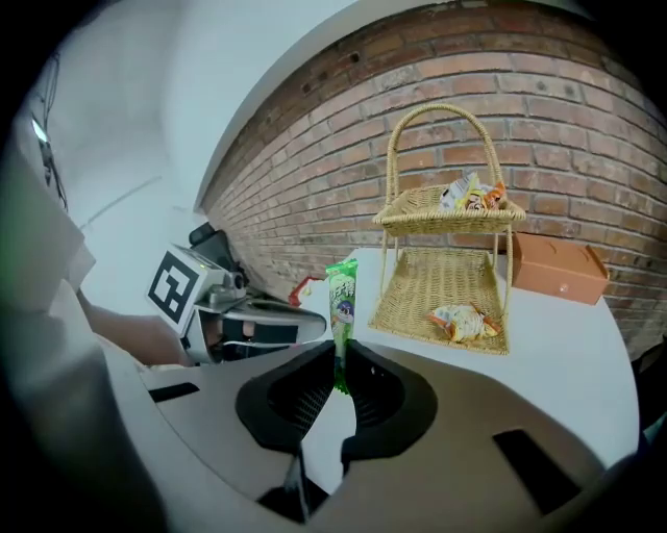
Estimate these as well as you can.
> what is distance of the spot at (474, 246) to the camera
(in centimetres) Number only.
38.0
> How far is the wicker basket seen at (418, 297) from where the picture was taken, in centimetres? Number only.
30.8
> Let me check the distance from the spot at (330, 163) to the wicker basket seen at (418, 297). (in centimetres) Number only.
49.9
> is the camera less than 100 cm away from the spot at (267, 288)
no
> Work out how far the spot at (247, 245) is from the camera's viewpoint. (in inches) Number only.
53.3
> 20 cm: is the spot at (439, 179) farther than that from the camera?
yes
